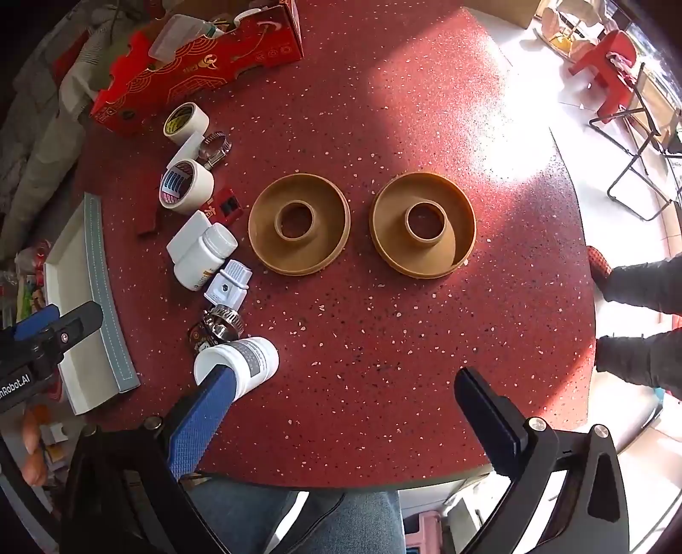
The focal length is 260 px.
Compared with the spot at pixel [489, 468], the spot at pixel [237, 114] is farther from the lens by 3.4 centimeters.
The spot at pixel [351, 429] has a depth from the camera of 21.0 centimeters.
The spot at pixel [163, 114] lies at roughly 23.8 centimeters from the camera.
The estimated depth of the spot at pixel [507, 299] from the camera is 19.5 centimeters.
